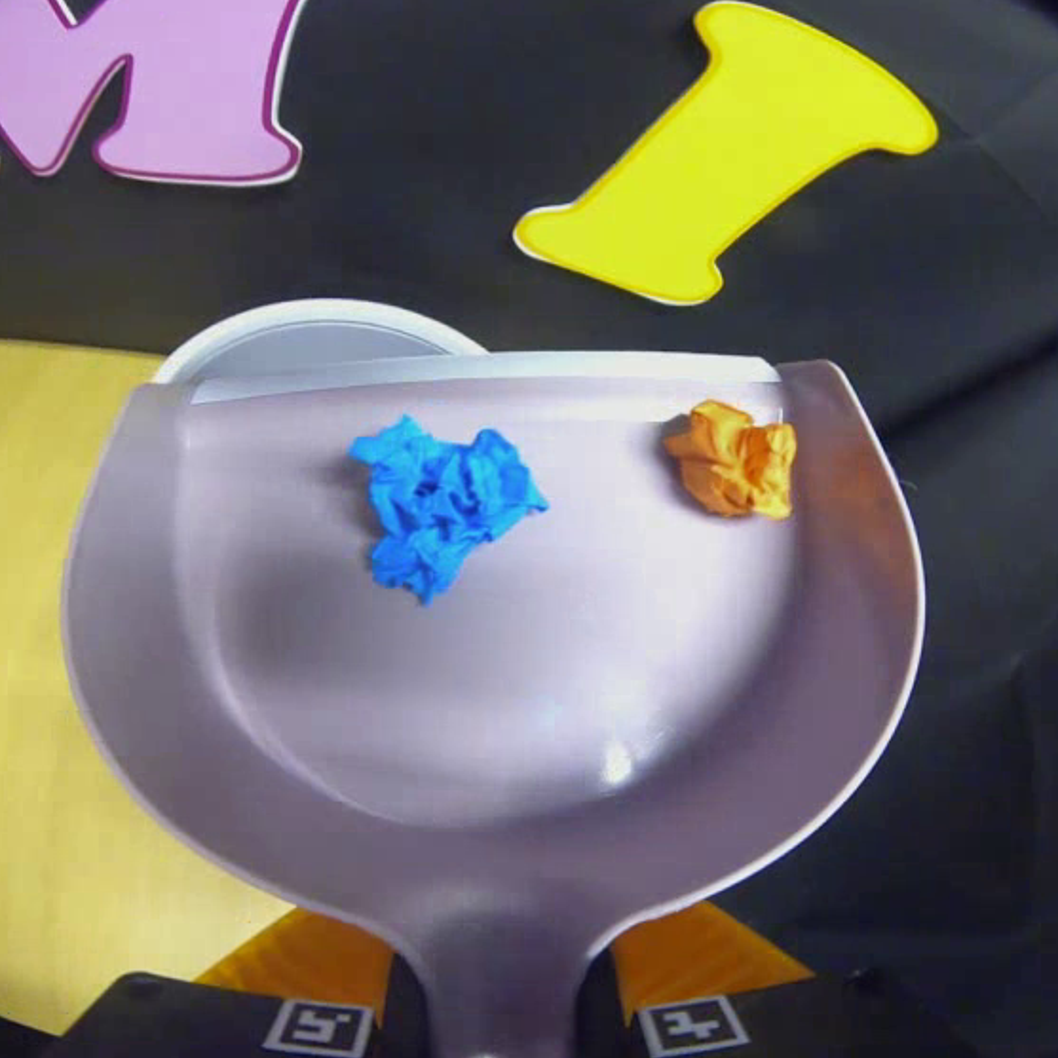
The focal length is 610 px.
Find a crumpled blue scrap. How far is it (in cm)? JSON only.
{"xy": [437, 502], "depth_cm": 15.9}
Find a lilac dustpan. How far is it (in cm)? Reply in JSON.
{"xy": [494, 688], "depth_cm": 15.7}
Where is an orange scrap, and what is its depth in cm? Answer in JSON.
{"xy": [732, 460], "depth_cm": 15.6}
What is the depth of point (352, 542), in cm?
16.5
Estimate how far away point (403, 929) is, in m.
0.095
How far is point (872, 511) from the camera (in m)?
0.138
